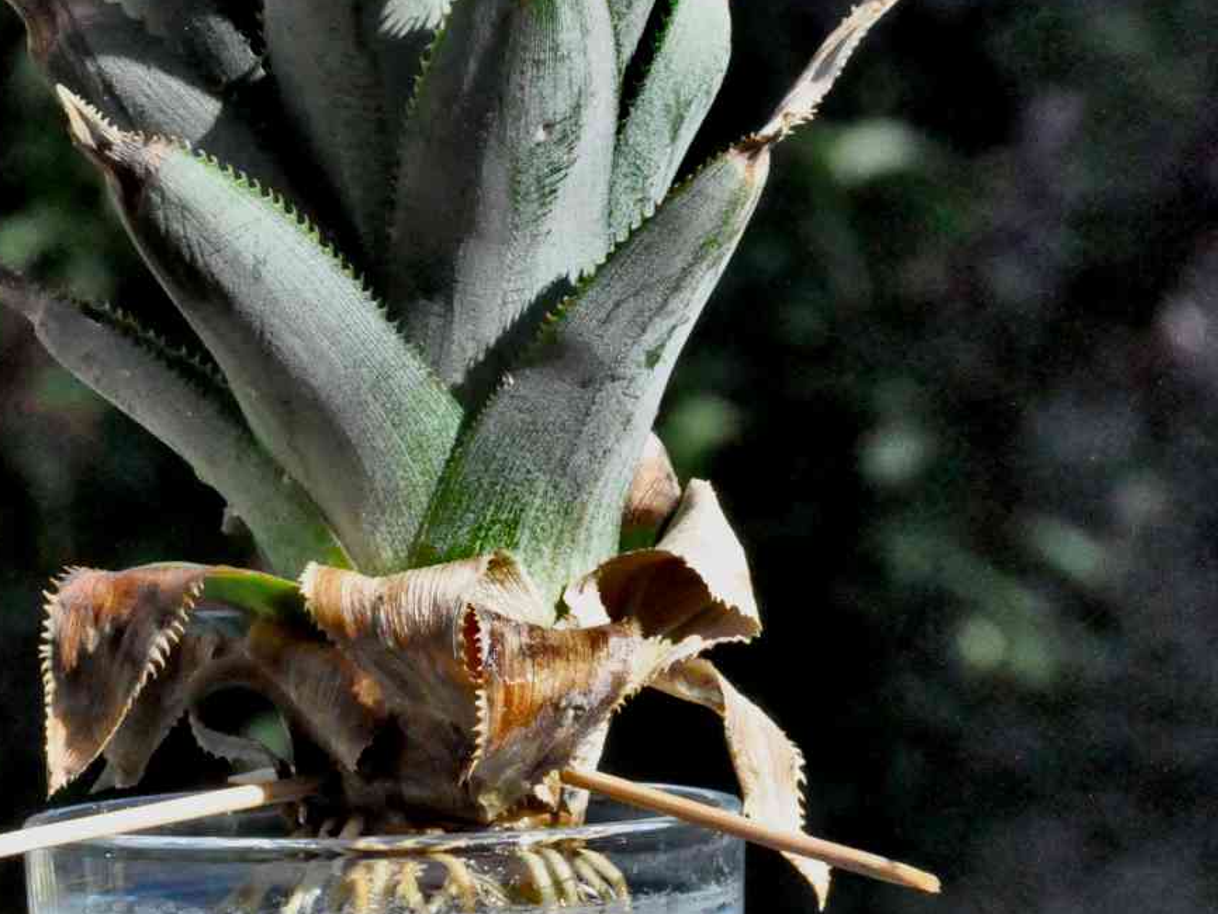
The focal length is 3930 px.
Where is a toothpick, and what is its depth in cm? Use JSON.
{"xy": [110, 821], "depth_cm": 37.8}
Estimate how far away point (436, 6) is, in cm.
38.4
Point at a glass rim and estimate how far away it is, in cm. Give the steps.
Pixel: (387, 847)
Edges: (24, 827), (741, 806)
Size in the image = √((741 - 24)² + (827 - 806)²) = 717 px
Actual size ≈ 7.0 cm
Depth = focal length × actual size / size in the image = 3930 × 7.0 / 717 = 38.4 cm
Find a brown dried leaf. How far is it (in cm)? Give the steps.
Pixel: (481, 675)
Edges: (300, 582), (598, 731)
Size in the image = √((598 - 300)² + (731 - 582)²) = 333 px
Actual size ≈ 3.1 cm
Depth = focal length × actual size / size in the image = 3930 × 3.1 / 333 = 36.6 cm
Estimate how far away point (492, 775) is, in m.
0.37
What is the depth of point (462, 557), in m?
0.38
